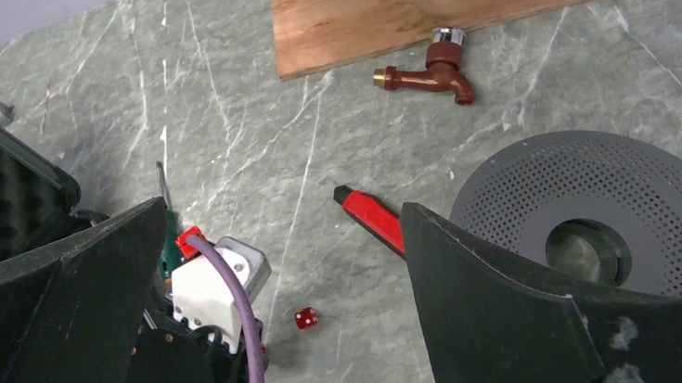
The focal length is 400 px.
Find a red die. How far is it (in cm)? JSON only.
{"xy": [307, 313], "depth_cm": 39.5}
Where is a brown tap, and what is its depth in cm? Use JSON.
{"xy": [441, 79], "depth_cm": 42.4}
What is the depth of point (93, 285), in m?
0.10
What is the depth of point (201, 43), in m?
0.58
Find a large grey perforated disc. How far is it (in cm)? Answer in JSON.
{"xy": [569, 174], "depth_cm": 31.8}
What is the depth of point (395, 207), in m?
0.42
